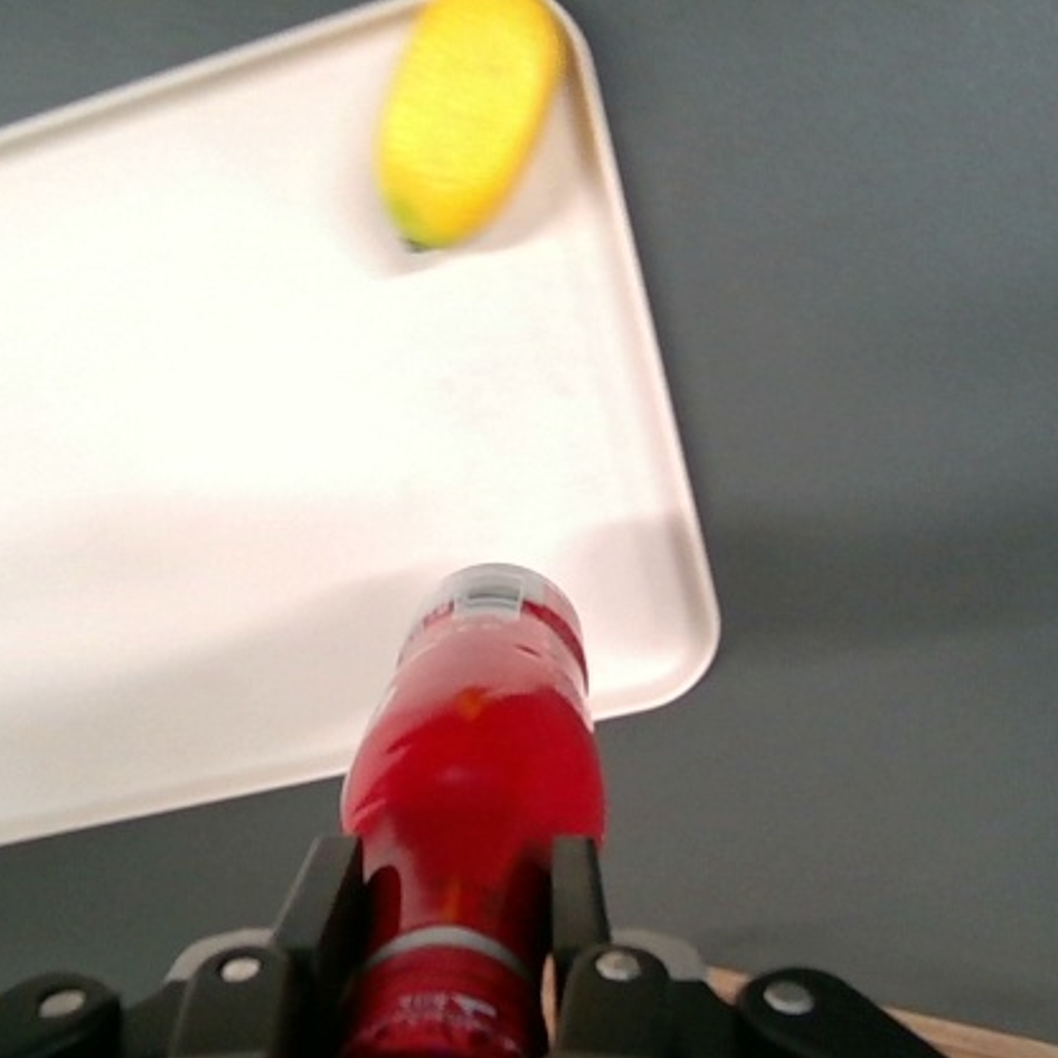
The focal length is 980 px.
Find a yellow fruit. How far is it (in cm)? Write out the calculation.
Position in the image: (465, 100)
Endpoints: (389, 76), (538, 142)
Size in the image = √((538 - 389)² + (142 - 76)²) = 163 px
True size ≈ 4.8 cm
Depth = focal length × true size / size in the image = 980 × 4.8 / 163 = 28.9 cm
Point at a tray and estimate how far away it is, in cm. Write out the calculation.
Position in the image: (110, 427)
Endpoints: (96, 99), (254, 794)
Size in the image = √((254 - 96)² + (794 - 99)²) = 713 px
True size ≈ 28.0 cm
Depth = focal length × true size / size in the image = 980 × 28.0 / 713 = 38.5 cm
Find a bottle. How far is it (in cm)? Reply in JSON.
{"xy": [470, 767], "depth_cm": 17.3}
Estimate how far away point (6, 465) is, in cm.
38.6
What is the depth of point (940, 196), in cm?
33.5
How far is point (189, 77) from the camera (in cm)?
33.3
